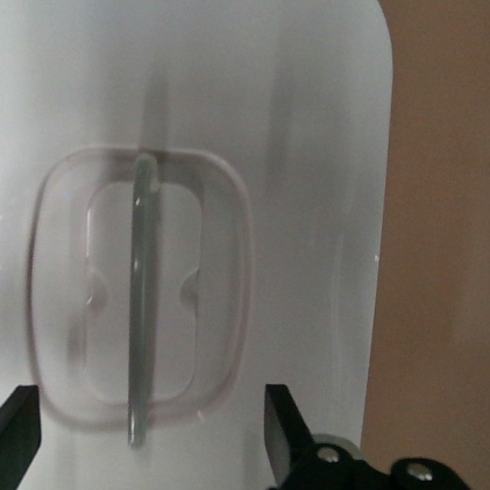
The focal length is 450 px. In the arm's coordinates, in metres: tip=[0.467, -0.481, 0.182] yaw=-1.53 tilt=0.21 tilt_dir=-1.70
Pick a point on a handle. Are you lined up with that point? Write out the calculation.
Handle: pixel (140, 309)
Where the gripper would land: (132, 335)
Error right in the picture ≈ 0.005 m
Error up in the picture ≈ 0.015 m
Picture right, in the arm's axes = (cos(yaw), sin(yaw)) = (cos(-1.53), sin(-1.53)) = (0.041, -0.999)
Picture up, in the arm's axes = (-sin(yaw), cos(yaw)) = (0.999, 0.041)
Move = error right · picture right + error up · picture up = 0.005 · (0.041, -0.999) + 0.015 · (0.999, 0.041) = (0.015, -0.004) m
New position = tip + move = (0.467, -0.481) + (0.015, -0.004) = (0.482, -0.485) m
Length of the move = √(0.015² + (-0.004)²) = 0.016 m
Lined up (within 0.02 m)? 0.016 < 0.02, so yes
